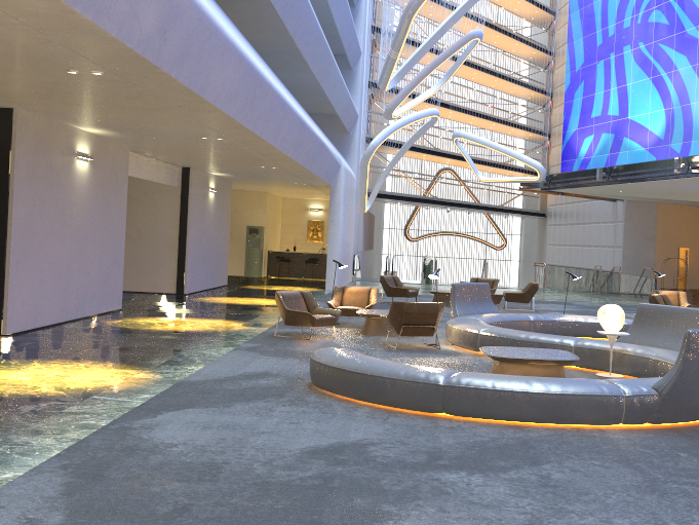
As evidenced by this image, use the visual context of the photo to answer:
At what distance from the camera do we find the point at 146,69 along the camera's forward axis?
1009 cm

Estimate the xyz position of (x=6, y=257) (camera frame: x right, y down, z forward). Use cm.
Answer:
(-515, -8, 1412)

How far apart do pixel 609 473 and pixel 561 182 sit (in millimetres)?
30733

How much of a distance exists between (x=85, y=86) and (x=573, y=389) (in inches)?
279

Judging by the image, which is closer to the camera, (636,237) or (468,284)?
(468,284)

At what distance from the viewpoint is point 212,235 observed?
2780 centimetres

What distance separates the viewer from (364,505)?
19.3 ft

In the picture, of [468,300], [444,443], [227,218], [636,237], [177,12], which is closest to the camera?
[444,443]

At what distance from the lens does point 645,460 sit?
738 cm

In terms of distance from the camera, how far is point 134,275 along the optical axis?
2503cm

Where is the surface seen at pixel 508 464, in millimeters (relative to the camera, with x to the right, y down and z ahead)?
(1246, 1583, 7090)

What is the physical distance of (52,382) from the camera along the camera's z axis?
10.2m

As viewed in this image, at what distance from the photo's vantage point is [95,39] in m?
8.65

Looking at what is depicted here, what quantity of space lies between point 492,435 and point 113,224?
486 inches

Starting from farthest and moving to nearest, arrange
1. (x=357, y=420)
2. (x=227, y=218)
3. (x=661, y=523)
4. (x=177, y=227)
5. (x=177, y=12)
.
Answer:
(x=227, y=218), (x=177, y=227), (x=177, y=12), (x=357, y=420), (x=661, y=523)

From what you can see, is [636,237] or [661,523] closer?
[661,523]

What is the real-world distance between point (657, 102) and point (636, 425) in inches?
994

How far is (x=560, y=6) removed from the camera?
184ft

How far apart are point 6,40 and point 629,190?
98.9 ft

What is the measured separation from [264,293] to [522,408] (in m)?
18.9

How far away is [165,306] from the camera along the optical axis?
2079 cm

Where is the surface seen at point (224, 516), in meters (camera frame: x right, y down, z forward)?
(-0.75, 1.53, 5.59)
